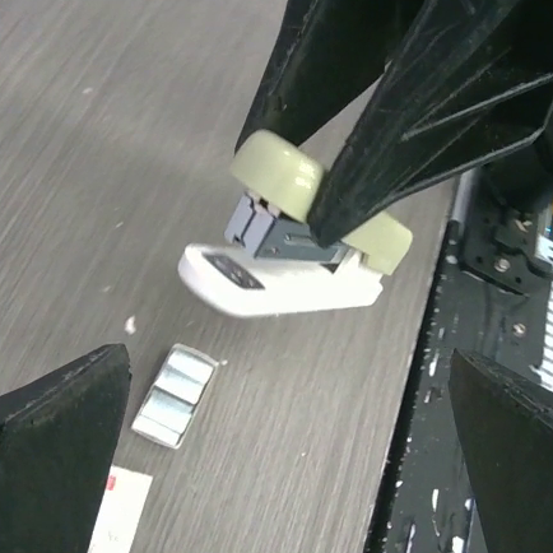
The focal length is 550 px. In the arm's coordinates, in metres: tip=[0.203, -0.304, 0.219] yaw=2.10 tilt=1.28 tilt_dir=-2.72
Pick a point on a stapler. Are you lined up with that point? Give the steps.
Stapler: at (293, 255)
Spot straight below the gripper: (178, 440)
Offset right in the image ≈ 0.005 m
Offset up in the image ≈ 0.034 m
Image right, in the arm's axes = (cos(yaw), sin(yaw)) = (cos(2.10), sin(2.10)) = (-0.505, 0.863)
Image up, in the arm's axes = (-sin(yaw), cos(yaw)) = (-0.863, -0.505)
Move = offset right × image right + offset up × image up = 0.005 × (-0.505, 0.863) + 0.034 × (-0.863, -0.505) = (-0.032, -0.013) m
New position = tip + move = (0.203, -0.304) + (-0.032, -0.013) = (0.171, -0.317) m
Length of the move = √((-0.032)² + (-0.013)²) = 0.035 m
Lined up (within 0.02 m)? 0.035 ≥ 0.02, so no
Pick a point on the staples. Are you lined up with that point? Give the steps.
Staples: at (175, 395)
Spot straight below the gripper: (178, 440)
Offset right in the image ≈ -0.005 m
Offset up in the image ≈ 0.026 m
Image right, in the arm's axes = (cos(yaw), sin(yaw)) = (cos(2.10), sin(2.10)) = (-0.505, 0.863)
Image up, in the arm's axes = (-sin(yaw), cos(yaw)) = (-0.863, -0.505)
Move = offset right × image right + offset up × image up = -0.005 × (-0.505, 0.863) + 0.026 × (-0.863, -0.505) = (-0.020, -0.017) m
New position = tip + move = (0.203, -0.304) + (-0.020, -0.017) = (0.183, -0.321) m
Length of the move = √((-0.020)² + (-0.017)²) = 0.026 m
Lined up (within 0.02 m)? 0.026 ≥ 0.02, so no
